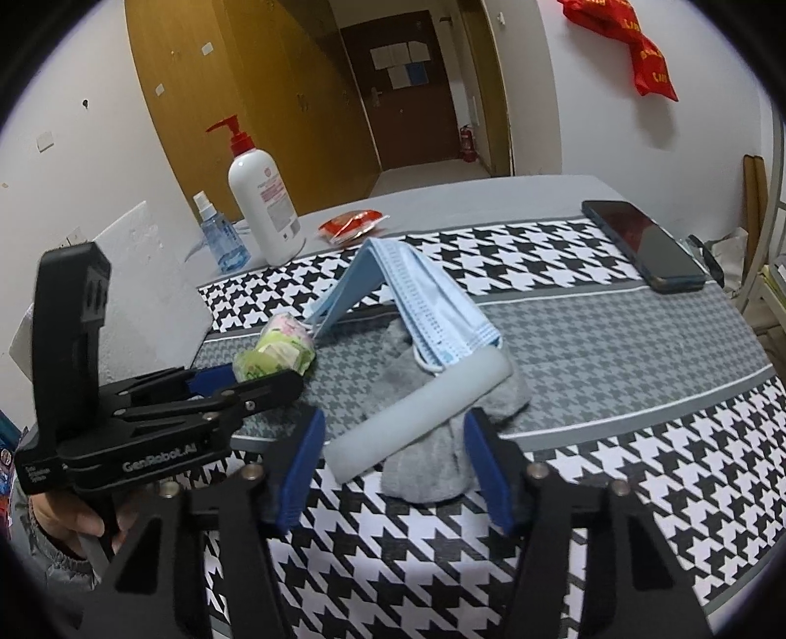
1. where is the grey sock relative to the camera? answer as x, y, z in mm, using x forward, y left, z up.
(125, -17, -62)
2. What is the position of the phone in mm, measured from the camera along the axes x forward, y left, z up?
(196, -228, 76)
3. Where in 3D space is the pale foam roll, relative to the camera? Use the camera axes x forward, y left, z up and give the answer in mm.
(145, -12, -42)
